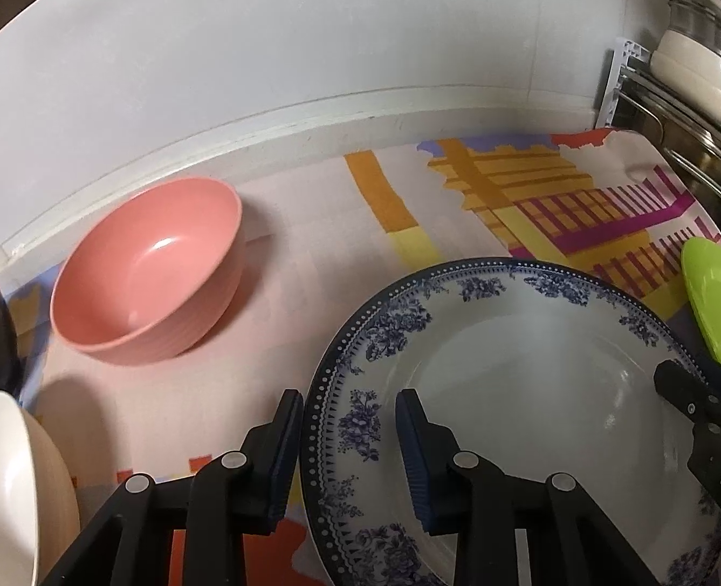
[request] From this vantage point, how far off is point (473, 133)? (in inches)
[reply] 10.8 inches.
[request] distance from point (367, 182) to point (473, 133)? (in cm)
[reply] 12.9 centimeters.
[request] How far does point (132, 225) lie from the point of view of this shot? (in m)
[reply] 0.174 meters.
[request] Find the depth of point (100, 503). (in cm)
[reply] 10.2 centimeters.
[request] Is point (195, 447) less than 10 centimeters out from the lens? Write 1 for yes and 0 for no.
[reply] 0
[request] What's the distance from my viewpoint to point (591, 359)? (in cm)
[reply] 13.1 centimeters.
